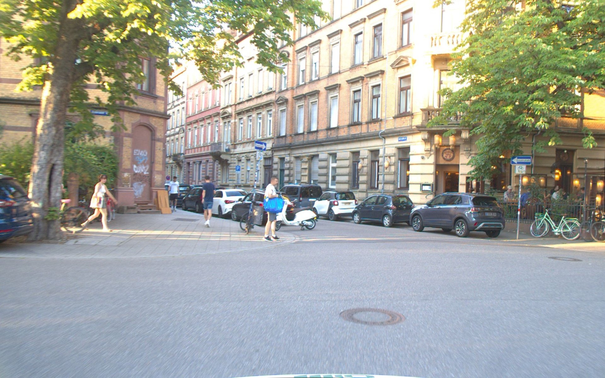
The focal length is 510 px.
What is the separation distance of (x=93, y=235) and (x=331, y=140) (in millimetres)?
21637

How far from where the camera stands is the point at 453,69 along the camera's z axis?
55.0ft

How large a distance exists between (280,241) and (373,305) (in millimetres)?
8780

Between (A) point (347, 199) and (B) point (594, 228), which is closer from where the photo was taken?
(B) point (594, 228)

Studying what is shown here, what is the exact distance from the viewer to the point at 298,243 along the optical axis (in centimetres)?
1501

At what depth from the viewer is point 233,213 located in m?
24.1

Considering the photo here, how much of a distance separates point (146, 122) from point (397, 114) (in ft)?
43.1

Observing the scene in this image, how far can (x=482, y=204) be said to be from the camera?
1845 cm

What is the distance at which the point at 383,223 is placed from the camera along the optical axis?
81.6 feet

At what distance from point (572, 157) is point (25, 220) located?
24.9 metres

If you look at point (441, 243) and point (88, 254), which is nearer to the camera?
point (88, 254)

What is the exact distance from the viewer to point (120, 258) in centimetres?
1095

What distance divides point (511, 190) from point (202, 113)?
138 ft

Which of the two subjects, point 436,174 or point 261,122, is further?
point 261,122

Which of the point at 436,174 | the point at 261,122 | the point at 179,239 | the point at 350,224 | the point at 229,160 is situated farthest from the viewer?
the point at 229,160

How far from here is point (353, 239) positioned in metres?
16.2

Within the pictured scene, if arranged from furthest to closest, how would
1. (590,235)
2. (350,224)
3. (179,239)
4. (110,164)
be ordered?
(350,224), (110,164), (590,235), (179,239)

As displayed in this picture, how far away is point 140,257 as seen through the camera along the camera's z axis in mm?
11191

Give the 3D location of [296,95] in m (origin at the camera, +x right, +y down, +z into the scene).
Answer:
(-0.82, -6.56, 38.86)

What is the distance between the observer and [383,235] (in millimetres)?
17831

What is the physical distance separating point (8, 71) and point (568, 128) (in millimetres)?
26455

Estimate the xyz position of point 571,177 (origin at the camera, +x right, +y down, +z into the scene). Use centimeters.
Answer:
(1365, -40, 2626)

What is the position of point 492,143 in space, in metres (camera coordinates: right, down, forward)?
(7.03, -1.54, 19.34)
